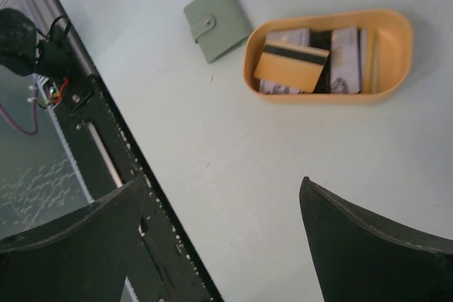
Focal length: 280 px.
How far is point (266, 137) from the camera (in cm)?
38.8
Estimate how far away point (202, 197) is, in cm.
41.8
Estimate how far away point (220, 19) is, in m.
0.416
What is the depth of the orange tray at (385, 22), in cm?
32.0
